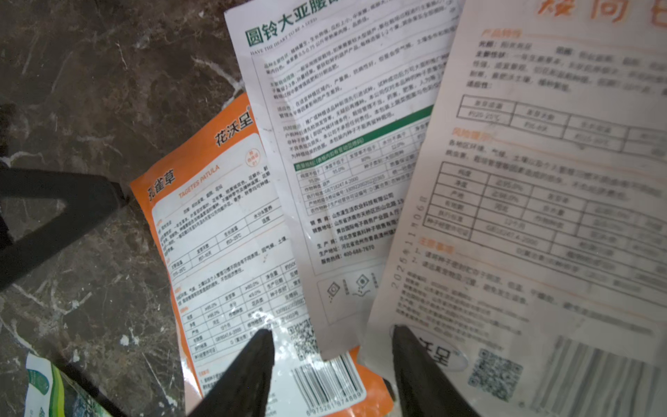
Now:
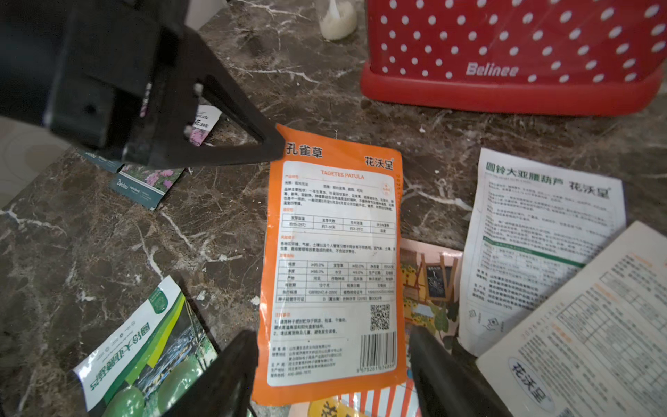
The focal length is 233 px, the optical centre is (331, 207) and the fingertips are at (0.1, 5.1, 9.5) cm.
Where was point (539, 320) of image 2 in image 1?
[404, 246]
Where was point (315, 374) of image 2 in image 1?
out of view
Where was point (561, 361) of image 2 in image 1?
[451, 289]
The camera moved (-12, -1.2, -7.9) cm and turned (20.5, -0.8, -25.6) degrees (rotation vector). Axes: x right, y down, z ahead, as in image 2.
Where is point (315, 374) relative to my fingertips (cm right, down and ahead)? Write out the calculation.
In image 1: out of view, so can't triangulate
Depth ≈ 14.8 cm
Right of the camera ≈ -1.0 cm
Down from the camera ≈ 9.9 cm
Offset = (right, down, depth) − fingertips = (-1.0, 9.9, 14.8) − (0.1, 5.1, 9.5) = (-1.1, 4.8, 5.3) cm
Between the fingers? no
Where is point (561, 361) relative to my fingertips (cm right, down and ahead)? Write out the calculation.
In image 1: (451, 289)
Lens distortion: small
With the camera's turn undone = (451, 289) rotated by (-20.5, 0.8, 25.6) degrees = (407, 464)
Disparity in x = 407 − 561 = -154 px
Pixels from centre = 407 − 331 = 76 px
Depth = (focal length × move right − pixels from centre × move ahead) / disparity = (233 × (-12) − 76 × (-7.9)) / (-154) = (-2796 − (-600.4)) / (-154) = -2195.6 / (-154) = 14.3 cm
Right of the camera ≈ 14.1 cm
Down from the camera ≈ 8.8 cm
Offset = (right, down, depth) − fingertips = (14.1, 8.8, 14.3) − (0.1, 5.1, 9.5) = (14.0, 3.7, 4.8) cm
Between the fingers? no
